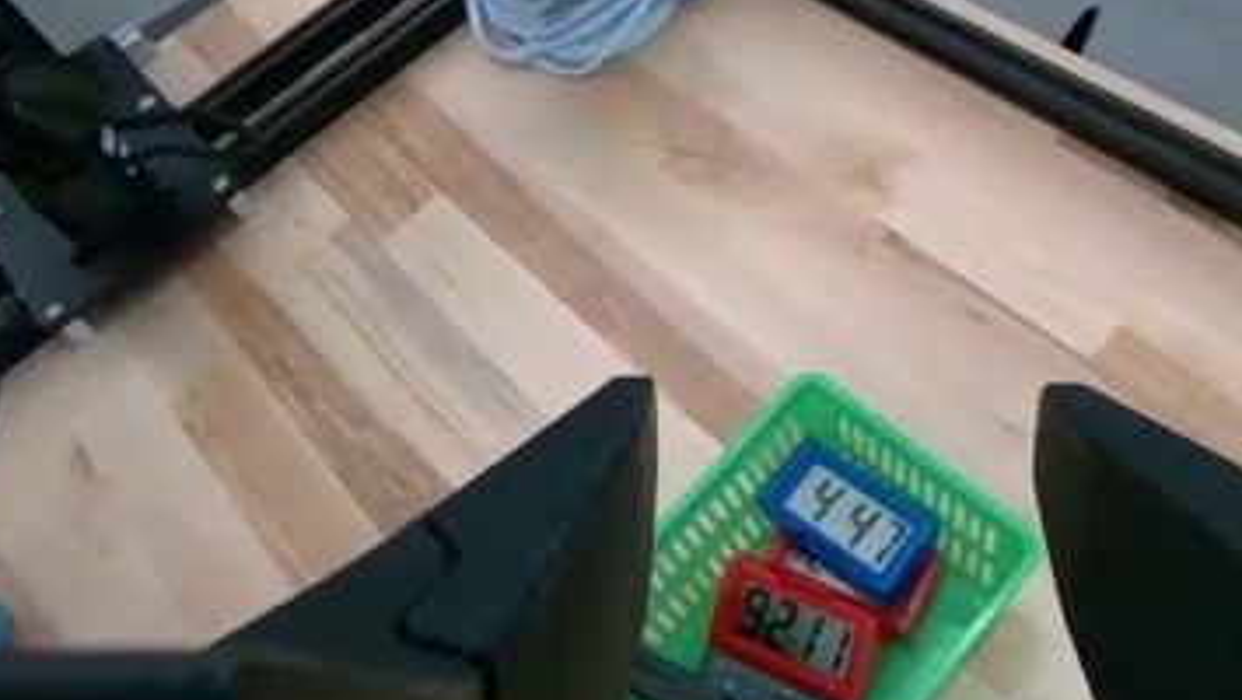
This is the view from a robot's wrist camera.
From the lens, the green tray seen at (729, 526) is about 17.3 inches away.
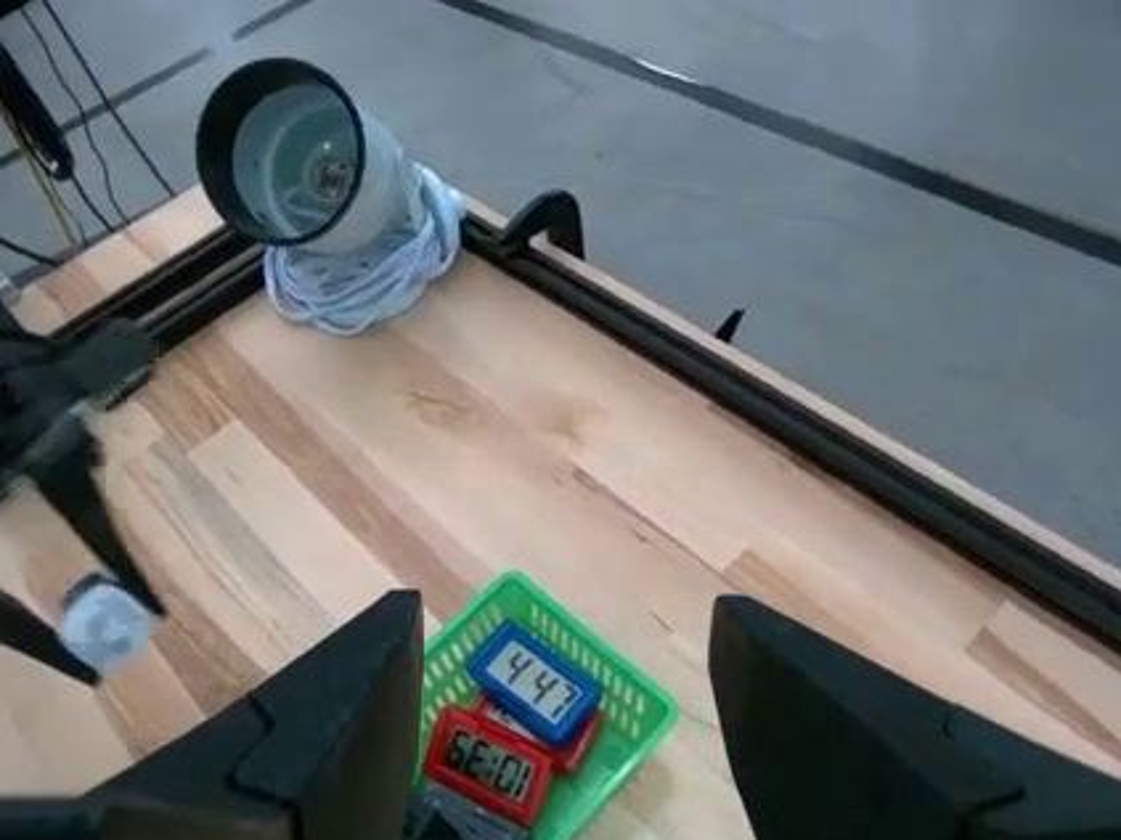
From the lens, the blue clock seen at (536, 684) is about 17.0 inches away.
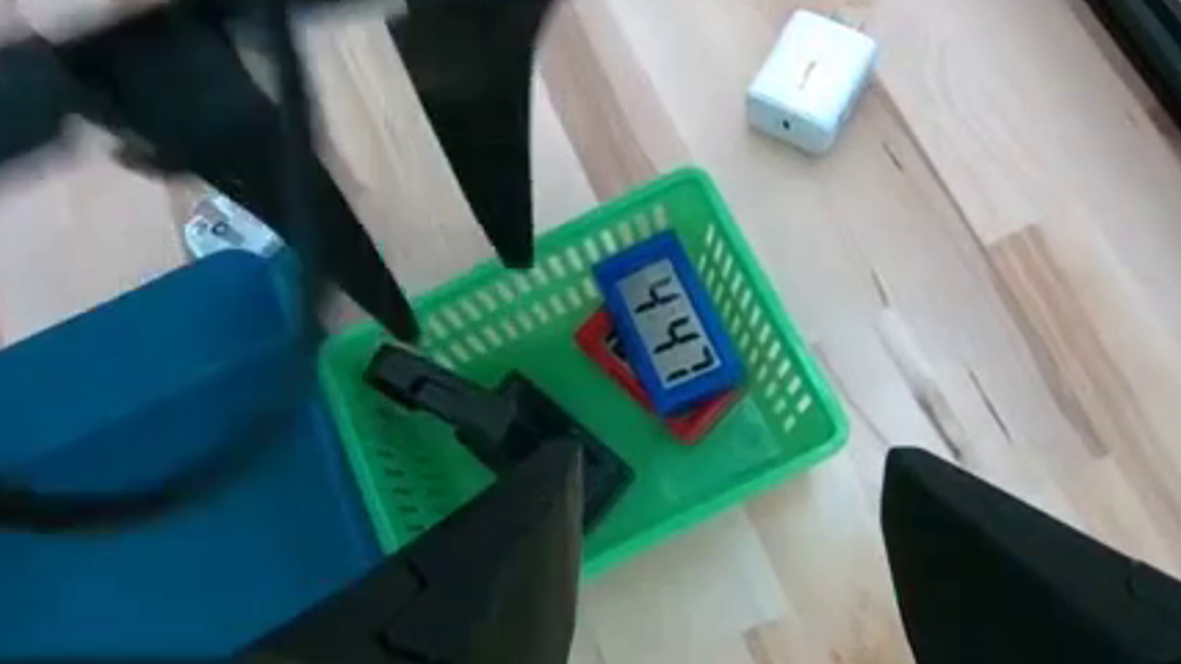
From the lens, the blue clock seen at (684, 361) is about 12.8 inches away.
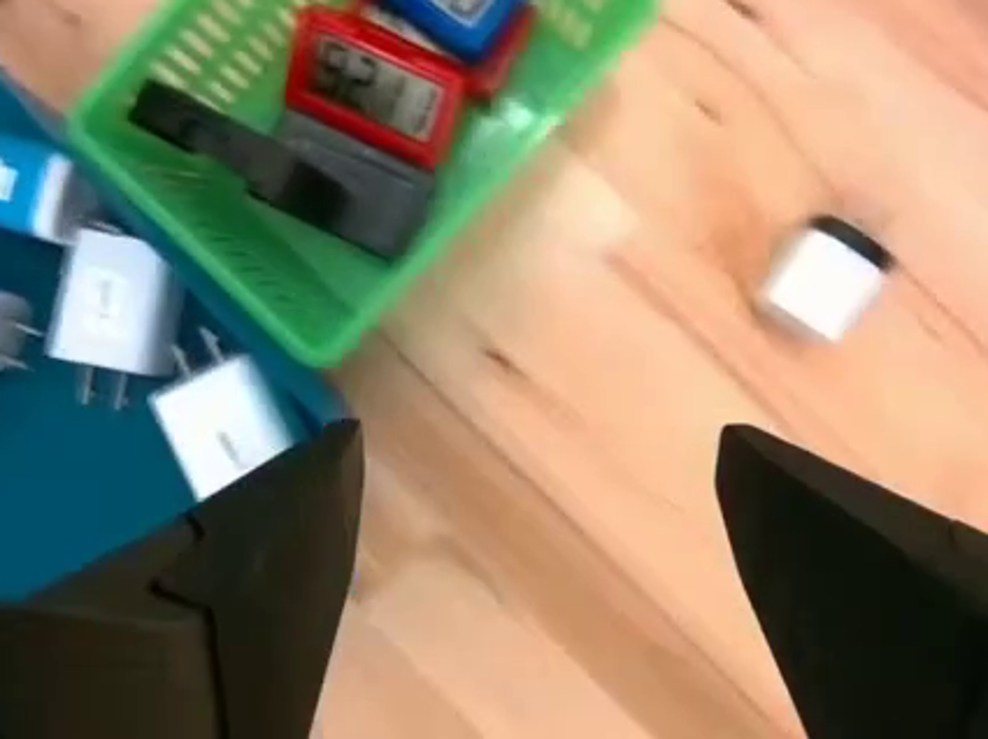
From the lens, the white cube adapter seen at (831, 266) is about 9.7 inches away.
